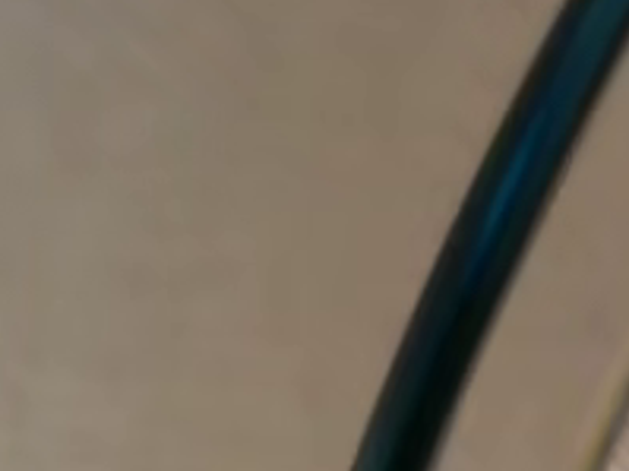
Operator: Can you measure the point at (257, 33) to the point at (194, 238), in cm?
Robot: Roughly 5.2 cm
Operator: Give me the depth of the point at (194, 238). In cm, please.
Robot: Roughly 25.2 cm
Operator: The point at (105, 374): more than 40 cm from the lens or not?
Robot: No
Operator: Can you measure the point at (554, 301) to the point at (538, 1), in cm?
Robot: Roughly 9.4 cm
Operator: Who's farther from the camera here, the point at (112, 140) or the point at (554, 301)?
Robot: The point at (554, 301)
